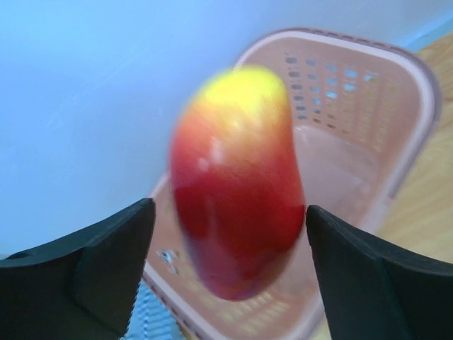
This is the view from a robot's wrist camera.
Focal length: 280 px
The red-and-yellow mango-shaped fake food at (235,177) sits 0.037 m from the gripper's fingertips.
